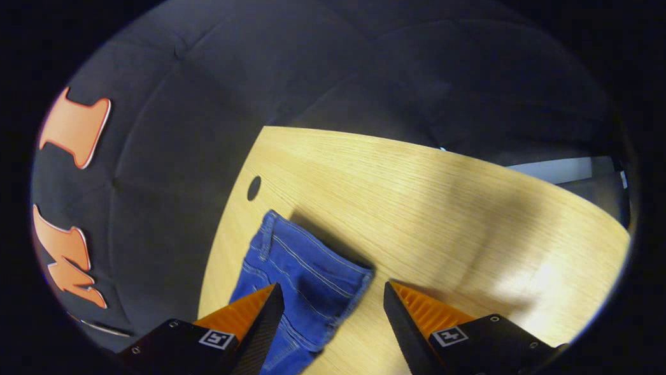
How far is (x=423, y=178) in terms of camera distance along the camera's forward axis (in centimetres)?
12.2

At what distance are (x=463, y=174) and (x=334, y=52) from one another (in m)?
0.352

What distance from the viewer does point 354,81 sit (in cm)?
36.3

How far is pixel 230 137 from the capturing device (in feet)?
1.292

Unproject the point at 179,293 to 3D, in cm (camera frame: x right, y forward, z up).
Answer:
(-38.2, 32.9, -28.6)

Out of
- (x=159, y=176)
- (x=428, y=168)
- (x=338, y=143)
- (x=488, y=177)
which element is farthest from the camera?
(x=159, y=176)

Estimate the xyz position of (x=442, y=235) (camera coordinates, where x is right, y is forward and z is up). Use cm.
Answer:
(6.2, 10.1, -3.0)

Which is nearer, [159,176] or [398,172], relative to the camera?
[398,172]

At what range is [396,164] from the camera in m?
0.140

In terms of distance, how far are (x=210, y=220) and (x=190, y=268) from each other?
0.151m

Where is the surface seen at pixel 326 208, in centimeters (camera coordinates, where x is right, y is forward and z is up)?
(-0.5, 17.6, -2.1)

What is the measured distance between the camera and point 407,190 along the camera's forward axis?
127 millimetres

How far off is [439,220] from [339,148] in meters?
0.119

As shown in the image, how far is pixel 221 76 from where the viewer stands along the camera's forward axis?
1.042ft

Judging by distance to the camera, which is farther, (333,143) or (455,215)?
(333,143)

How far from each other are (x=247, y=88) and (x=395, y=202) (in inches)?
15.92

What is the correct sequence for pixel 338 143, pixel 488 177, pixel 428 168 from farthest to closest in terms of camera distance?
pixel 338 143 > pixel 428 168 > pixel 488 177

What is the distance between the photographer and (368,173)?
156 millimetres

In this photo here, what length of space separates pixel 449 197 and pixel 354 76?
1.181ft

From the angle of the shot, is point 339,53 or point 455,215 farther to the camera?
point 339,53

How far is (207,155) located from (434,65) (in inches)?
20.91

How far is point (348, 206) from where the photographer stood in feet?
0.523

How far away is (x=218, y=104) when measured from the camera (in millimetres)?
359
